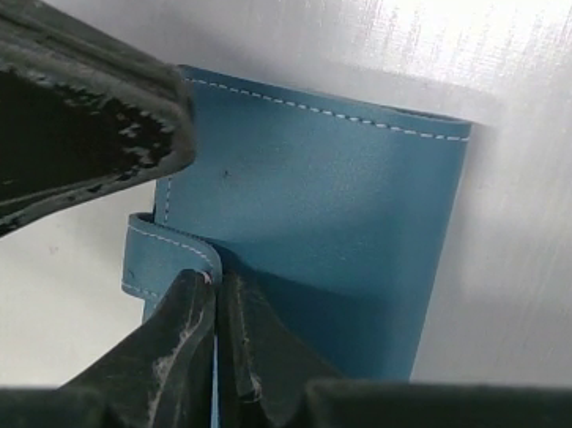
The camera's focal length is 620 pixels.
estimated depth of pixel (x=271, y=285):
0.16 metres
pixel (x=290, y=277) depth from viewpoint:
0.16 metres
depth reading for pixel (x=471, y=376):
0.16 metres
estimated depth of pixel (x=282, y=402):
0.07 metres
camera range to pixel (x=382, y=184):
0.14 metres
